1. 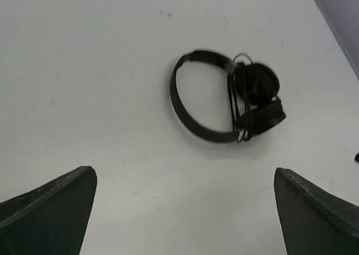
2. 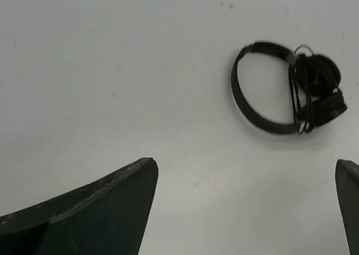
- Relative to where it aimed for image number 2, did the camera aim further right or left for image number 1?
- right
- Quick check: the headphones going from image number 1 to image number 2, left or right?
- right
